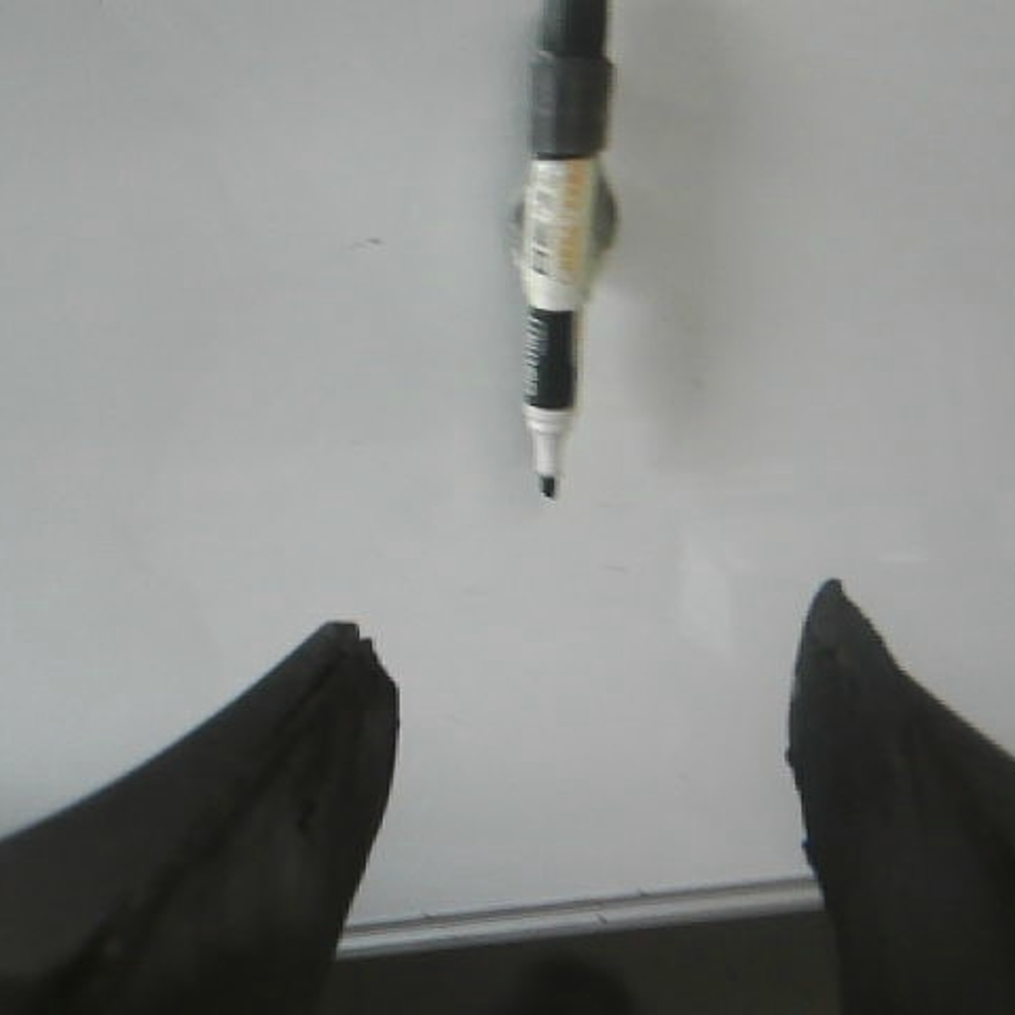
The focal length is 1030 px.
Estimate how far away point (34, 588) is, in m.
0.335
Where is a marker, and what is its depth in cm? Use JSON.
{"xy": [569, 206], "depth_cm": 26.0}
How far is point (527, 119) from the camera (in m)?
0.273
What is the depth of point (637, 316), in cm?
29.9
